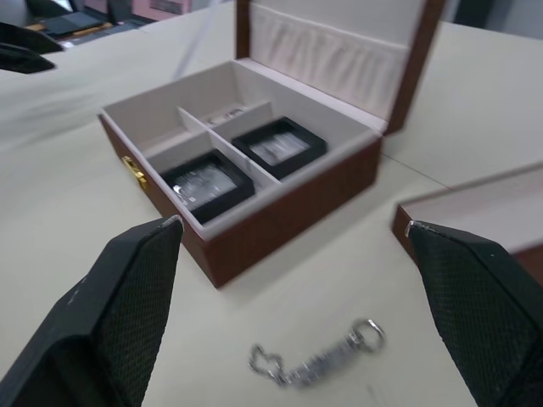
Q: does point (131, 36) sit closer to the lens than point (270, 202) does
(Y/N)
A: N.
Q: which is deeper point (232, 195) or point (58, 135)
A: Point (58, 135).
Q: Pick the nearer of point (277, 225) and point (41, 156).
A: Point (277, 225).
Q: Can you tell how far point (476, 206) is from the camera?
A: 267 mm.
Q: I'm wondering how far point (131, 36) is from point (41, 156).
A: 411 mm.
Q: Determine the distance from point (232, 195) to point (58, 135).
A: 285 mm.
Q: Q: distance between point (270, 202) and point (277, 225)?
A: 25 mm.
